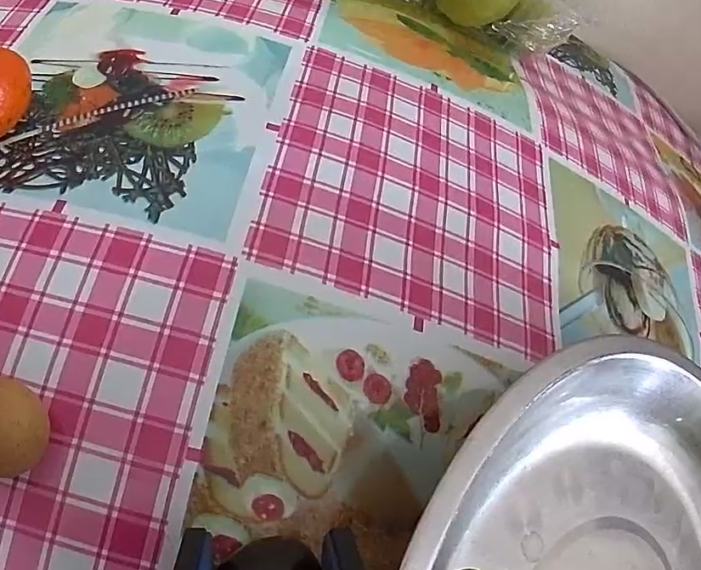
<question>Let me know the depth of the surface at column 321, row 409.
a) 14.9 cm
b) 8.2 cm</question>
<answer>a</answer>
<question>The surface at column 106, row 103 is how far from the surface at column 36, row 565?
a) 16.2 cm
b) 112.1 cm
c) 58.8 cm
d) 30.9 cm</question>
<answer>a</answer>
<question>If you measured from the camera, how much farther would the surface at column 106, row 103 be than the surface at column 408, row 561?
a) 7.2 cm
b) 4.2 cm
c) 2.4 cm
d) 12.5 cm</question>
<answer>a</answer>
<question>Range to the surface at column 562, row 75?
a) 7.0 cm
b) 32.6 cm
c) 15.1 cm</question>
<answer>b</answer>
